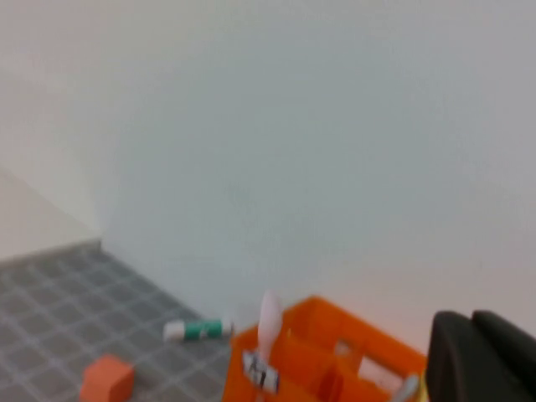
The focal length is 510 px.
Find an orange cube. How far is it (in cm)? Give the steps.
Pixel: (109, 378)
Edge pixels: (84, 378), (133, 378)
Apparent span = 133 - 84 = 49 px
Physical span ≈ 4.6 cm
Distance from the camera = focal length · physical span / apparent span = 510 · 4.6 / 49 = 47.9 cm
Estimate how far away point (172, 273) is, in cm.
70.0
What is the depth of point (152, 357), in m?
0.57
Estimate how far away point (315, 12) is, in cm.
49.8
